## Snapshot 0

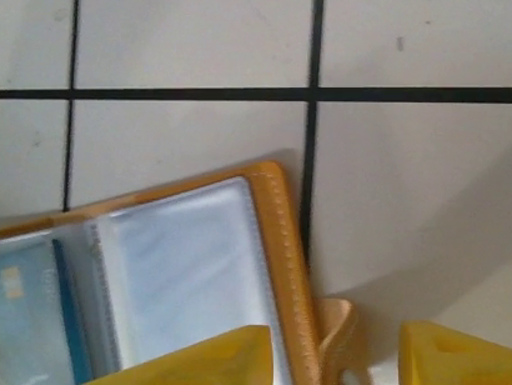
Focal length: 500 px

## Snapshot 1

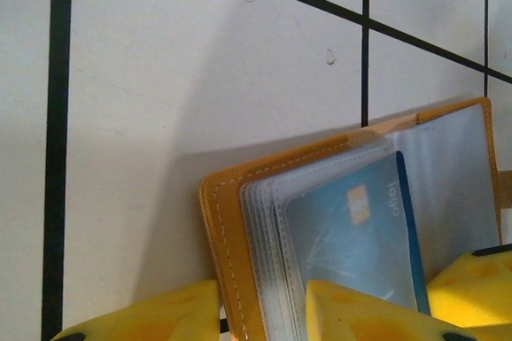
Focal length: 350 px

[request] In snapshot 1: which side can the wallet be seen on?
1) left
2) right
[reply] 2
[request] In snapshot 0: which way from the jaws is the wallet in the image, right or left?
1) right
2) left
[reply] 2
